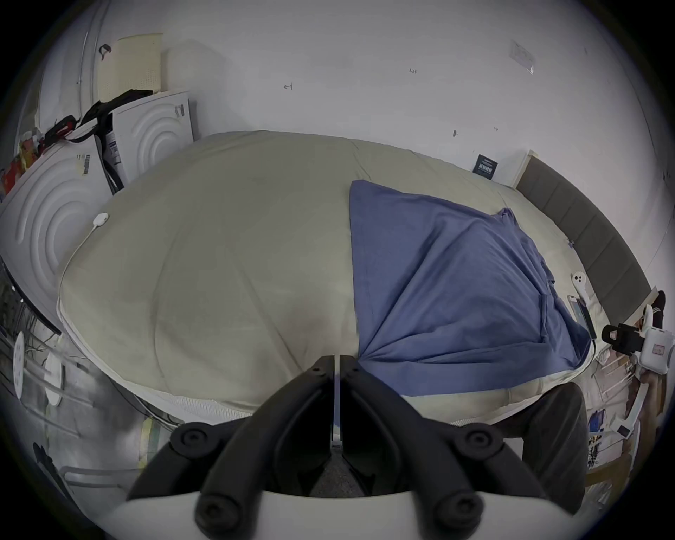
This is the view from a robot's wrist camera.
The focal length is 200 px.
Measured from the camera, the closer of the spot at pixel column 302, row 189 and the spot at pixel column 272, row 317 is the spot at pixel column 272, row 317.
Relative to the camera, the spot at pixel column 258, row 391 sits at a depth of 17.7 cm.
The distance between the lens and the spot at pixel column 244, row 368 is 18.7 cm.
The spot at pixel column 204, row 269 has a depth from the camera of 25.8 cm.
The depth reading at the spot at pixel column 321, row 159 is 59.2 cm.
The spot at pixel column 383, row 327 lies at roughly 23.9 cm from the camera.
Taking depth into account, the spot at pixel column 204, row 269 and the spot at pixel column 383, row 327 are 26.9 cm apart.
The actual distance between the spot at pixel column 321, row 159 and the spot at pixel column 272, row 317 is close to 56.0 cm.
